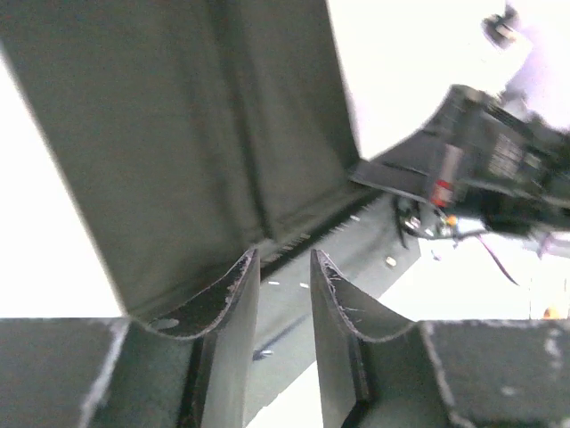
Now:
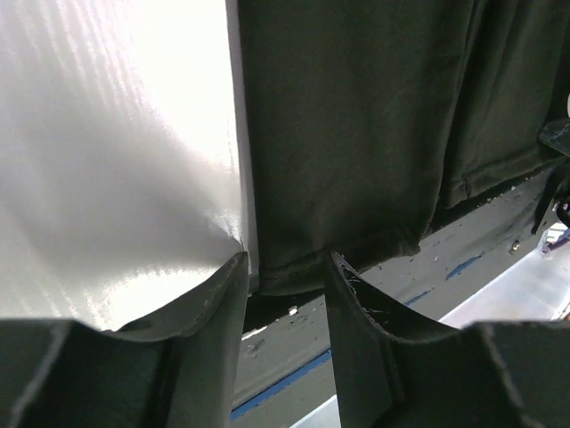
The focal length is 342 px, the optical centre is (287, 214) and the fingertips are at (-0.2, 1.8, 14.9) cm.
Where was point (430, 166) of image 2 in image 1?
[237, 219]
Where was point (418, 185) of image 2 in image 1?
[232, 234]
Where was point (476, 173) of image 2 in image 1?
[291, 215]
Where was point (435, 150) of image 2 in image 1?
[237, 208]
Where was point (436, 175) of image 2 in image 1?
[246, 224]
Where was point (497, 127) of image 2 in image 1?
[299, 179]
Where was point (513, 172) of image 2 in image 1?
[329, 207]
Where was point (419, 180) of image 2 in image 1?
[232, 230]
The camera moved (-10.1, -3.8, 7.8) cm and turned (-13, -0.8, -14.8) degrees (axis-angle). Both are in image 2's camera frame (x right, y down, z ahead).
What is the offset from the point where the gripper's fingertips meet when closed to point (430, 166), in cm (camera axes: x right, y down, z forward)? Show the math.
Same point in image 1: (237, 219)
Lens distortion: small
Corrected for the turn = (237, 219) rotated by (13, 0.8, 14.8) degrees = (251, 128)
Disparity in x = 251 − 430 = -179 px
Pixels from centre = 251 − 287 = -36 px
Depth = (focal length × move right − pixels from centre × move ahead) ÷ disparity = (342 × (-10.1) − (-36) × 7.8) ÷ (-179) = (-3454.2 − (-280.8)) ÷ (-179) = -3173.4 ÷ (-179) = 17.7 cm
Right of the camera = (x − centre x) × depth ÷ focal length = (430 − 287) × 17.7 ÷ 342 = 7.4 cm
Down from the camera = (y − centre y) × depth ÷ focal length = (166 − 214) × 17.7 ÷ 342 = -2.5 cm
Offset = (right, down, depth) − fingertips = (7.4, -2.5, 17.7) − (-0.2, 1.8, 14.9) = (7.6, -4.3, 2.8) cm
Would closing now pinch that exact spot? no
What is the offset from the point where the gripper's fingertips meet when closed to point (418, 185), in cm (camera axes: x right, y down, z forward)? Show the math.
Same point in image 1: (232, 234)
Lens distortion: small
Corrected for the turn = (232, 234) rotated by (13, 0.8, 14.8) degrees = (243, 142)
Disparity in x = 243 − 418 = -175 px
Pixels from centre = 243 − 287 = -44 px
Depth = (focal length × move right − pixels from centre × move ahead) ÷ disparity = (342 × (-10.1) − (-44) × 7.8) ÷ (-175) = (-3454.2 − (-343.2)) ÷ (-175) = -3111 ÷ (-175) = 17.8 cm
Right of the camera = (x − centre x) × depth ÷ focal length = (418 − 287) × 17.8 ÷ 342 = 6.8 cm
Down from the camera = (y − centre y) × depth ÷ focal length = (185 − 214) × 17.8 ÷ 342 = -1.5 cm
Offset = (right, down, depth) − fingertips = (6.8, -1.5, 17.8) − (-0.2, 1.8, 14.9) = (7.0, -3.3, 2.9) cm
Would closing now pinch that exact spot? no
